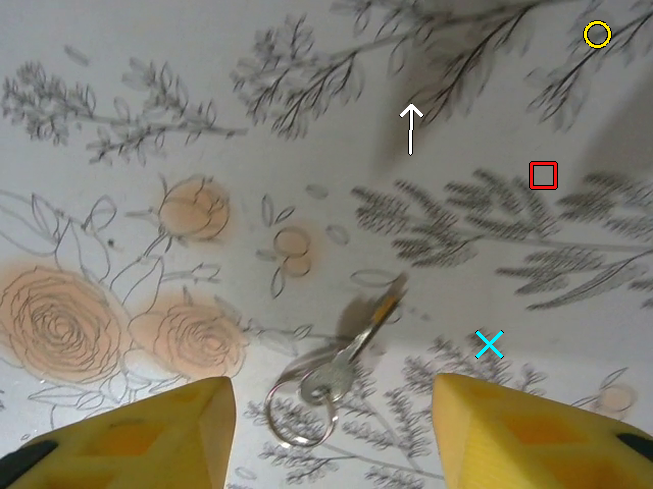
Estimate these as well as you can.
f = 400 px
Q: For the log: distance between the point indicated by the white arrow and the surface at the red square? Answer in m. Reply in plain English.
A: roughly 0.035 m
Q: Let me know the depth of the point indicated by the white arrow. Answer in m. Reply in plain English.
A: I'd estimate 0.090 m.
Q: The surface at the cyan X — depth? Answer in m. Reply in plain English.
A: Somewhere near 0.108 m.
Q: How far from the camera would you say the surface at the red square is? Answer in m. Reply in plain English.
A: The depth is 0.093 m.
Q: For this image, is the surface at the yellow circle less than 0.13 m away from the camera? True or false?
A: true
